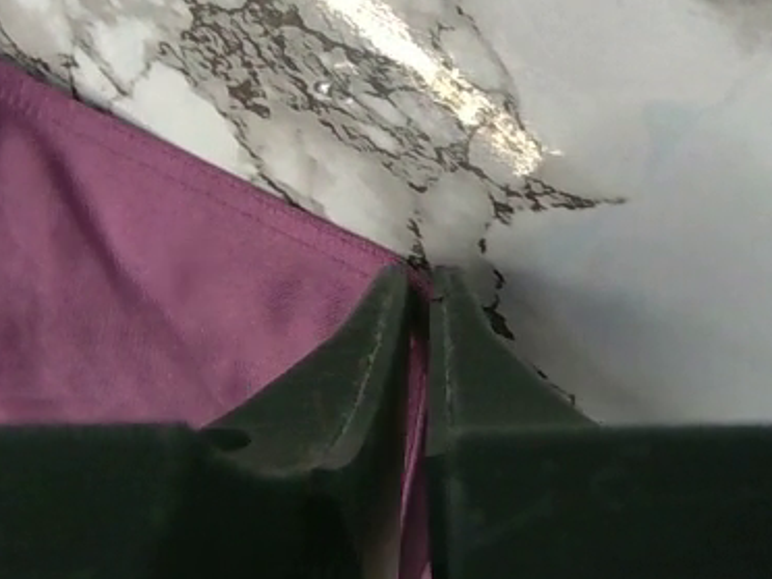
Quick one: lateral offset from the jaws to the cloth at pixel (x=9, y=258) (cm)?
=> 10.6 cm left or so.
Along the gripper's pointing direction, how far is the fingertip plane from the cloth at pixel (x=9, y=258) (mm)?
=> Close to 36 mm.
